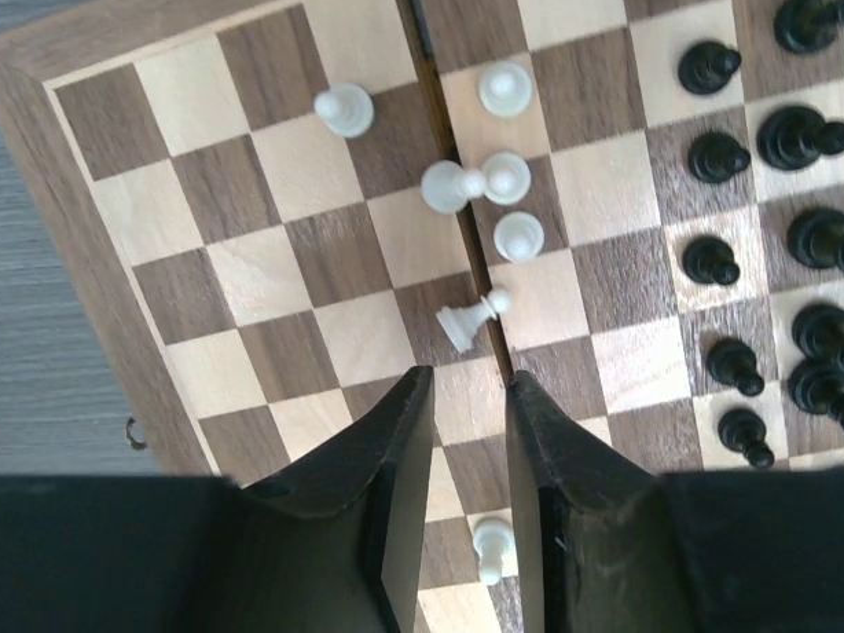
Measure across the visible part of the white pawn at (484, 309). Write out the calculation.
Physical size ≈ 2.4 cm
Endpoints: (447, 333), (509, 295)
Size in the image = sqrt((509 - 447)^2 + (333 - 295)^2) = 73 px
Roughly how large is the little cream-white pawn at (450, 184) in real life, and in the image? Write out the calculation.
Physical size ≈ 1.8 cm
Endpoints: (425, 201), (473, 169)
Size in the image = sqrt((473 - 425)^2 + (201 - 169)^2) = 58 px
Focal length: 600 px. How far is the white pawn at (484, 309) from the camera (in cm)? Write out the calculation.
Depth = focal length * physical size / size in the image = 600 * 2.4 / 73 = 19.7 cm
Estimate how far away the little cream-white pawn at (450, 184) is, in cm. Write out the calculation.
Depth = focal length * physical size / size in the image = 600 * 1.8 / 58 = 18.6 cm
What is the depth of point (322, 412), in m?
0.219
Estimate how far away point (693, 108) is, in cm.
17.9
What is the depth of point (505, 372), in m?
0.207
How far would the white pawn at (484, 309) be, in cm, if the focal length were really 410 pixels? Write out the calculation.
Depth = focal length * physical size / size in the image = 410 * 2.4 / 73 = 13.5 cm
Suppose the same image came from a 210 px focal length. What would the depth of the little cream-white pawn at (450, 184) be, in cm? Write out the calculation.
Depth = focal length * physical size / size in the image = 210 * 1.8 / 58 = 6.5 cm
